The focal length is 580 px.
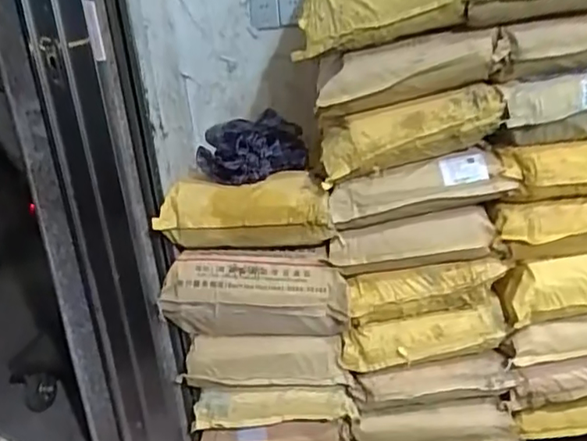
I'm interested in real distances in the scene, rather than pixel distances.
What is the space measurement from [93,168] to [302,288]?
0.561 metres

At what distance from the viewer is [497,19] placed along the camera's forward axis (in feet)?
4.148

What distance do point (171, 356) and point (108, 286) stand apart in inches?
9.60

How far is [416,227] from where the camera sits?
4.506ft

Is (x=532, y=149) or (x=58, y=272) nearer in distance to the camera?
(x=532, y=149)

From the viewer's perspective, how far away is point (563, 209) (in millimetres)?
1318

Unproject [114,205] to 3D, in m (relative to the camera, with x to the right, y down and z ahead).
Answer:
(-0.419, -0.036, 1.345)

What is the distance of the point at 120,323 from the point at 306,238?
0.501 metres

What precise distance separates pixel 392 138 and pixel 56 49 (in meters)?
0.759

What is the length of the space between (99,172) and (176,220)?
0.206 m

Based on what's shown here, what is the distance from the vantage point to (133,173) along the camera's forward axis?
1.337 meters

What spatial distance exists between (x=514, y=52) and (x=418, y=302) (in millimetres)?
609

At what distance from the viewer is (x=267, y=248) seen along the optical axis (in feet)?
4.600

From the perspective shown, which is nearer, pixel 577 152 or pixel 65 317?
pixel 577 152

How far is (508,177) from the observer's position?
1.316 meters

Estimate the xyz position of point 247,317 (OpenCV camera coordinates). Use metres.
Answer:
(-0.112, 0.239, 1.416)

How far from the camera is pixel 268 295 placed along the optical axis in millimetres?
1384

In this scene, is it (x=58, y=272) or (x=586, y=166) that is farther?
(x=58, y=272)

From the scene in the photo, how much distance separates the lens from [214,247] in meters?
1.390

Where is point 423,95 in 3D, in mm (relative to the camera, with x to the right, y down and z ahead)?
(299, -288, 1324)

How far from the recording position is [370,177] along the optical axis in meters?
1.325
